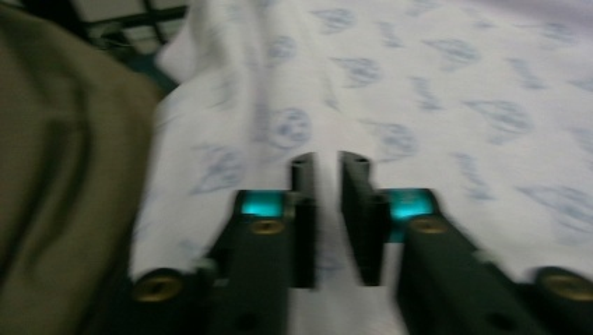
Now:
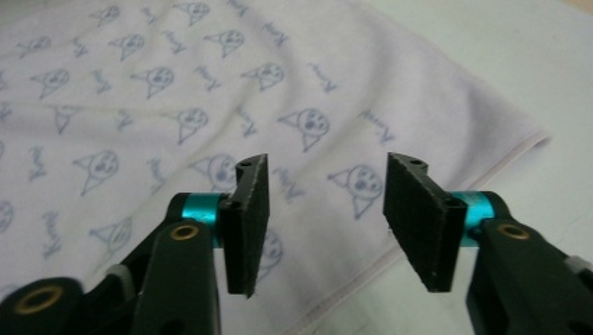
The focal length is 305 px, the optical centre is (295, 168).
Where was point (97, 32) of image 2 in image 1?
out of view
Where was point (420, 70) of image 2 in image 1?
out of view
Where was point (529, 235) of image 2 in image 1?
on the gripper
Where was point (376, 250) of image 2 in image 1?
out of view
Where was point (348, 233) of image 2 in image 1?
out of view
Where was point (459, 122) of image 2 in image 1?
out of view
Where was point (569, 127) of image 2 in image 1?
out of view
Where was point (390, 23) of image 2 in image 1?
out of view
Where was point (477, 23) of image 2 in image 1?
out of view
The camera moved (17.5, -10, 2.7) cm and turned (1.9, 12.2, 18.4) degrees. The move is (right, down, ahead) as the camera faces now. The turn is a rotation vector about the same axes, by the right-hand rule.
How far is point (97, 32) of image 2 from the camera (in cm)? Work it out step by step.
In image 1: out of view, so can't triangulate
Estimated depth ~ 24.8 cm
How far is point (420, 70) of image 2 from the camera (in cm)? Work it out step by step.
In image 1: out of view, so can't triangulate
Estimated depth ~ 20.0 cm
